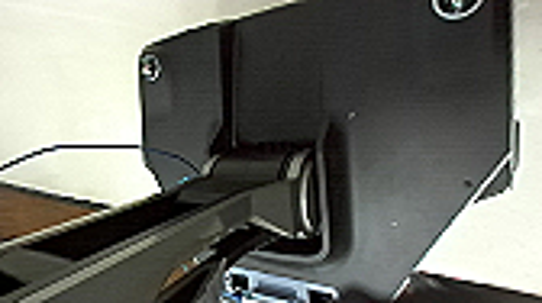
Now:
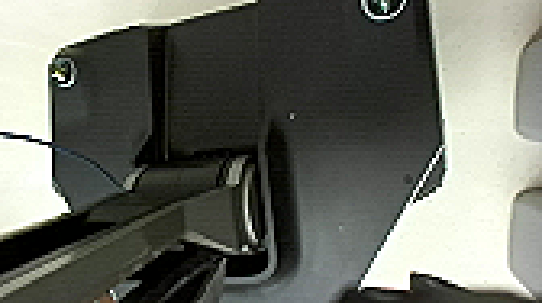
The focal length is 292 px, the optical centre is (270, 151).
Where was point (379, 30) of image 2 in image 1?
[449, 29]
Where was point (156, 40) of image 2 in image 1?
[226, 37]
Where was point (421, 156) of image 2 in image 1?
[484, 163]
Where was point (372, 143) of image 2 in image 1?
[432, 145]
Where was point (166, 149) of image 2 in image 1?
[234, 137]
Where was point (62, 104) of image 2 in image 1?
[150, 96]
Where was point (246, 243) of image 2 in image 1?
[301, 230]
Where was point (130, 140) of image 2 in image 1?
[205, 129]
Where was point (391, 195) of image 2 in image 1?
[449, 197]
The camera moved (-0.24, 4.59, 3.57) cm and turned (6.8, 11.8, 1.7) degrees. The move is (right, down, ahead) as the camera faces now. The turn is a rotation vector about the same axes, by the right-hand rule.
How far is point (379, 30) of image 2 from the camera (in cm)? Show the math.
Match in image 1: (449, 29)
Lens distortion: small
Corrected for the turn = (449, 29) rotated by (-6.8, -11.8, -1.7) degrees = (367, 73)
Parallax in y = 73 - 30 = 43 px
Pixels from centre = 73 - 151 = -78 px
Depth = (focal length * move down - pixels from centre * move ahead) / parallax = (292 * 4.59 - (-78) * 3.57) / 43 = (1340.28 - (-278.46)) / 43 = 1618.74 / 43 = 37.6 cm
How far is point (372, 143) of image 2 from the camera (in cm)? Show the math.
Match in image 1: (432, 145)
Lens distortion: small
Corrected for the turn = (432, 145) rotated by (-6.8, -11.8, -1.7) degrees = (361, 175)
Parallax in y = 175 - 143 = 32 px
Pixels from centre = 175 - 151 = 24 px
Depth = (focal length * move down - pixels from centre * move ahead) / parallax = (292 * 4.59 - 24 * 3.57) / 32 = (1340.28 - 85.68) / 32 = 1254.6 / 32 = 39.2 cm
